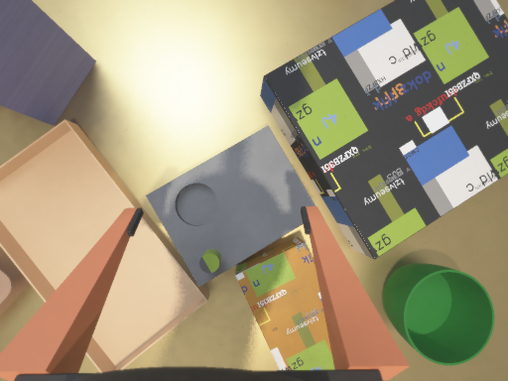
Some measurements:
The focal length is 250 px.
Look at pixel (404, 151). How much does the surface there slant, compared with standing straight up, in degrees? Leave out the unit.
90
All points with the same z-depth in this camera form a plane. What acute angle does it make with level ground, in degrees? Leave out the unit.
3
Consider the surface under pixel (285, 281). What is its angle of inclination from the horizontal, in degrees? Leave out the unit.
0
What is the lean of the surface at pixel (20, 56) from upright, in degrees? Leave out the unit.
0
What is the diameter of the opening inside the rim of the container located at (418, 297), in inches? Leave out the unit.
3
